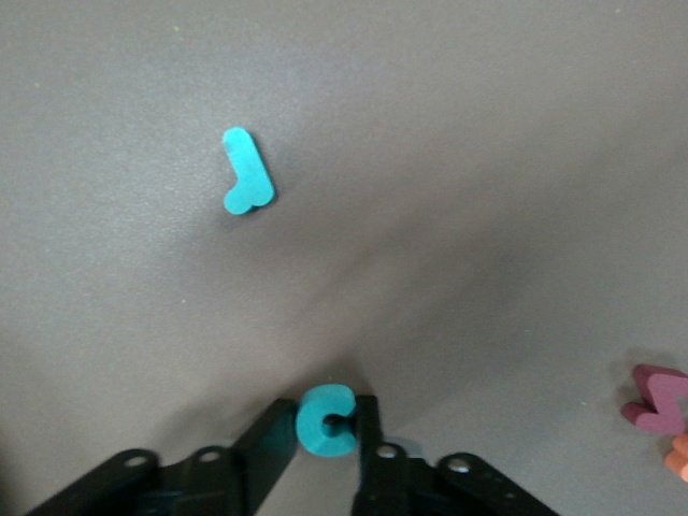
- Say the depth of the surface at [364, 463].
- 0.114 meters
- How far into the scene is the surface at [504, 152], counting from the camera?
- 0.143 meters
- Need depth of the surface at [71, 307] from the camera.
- 0.138 meters
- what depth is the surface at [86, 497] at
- 0.097 meters
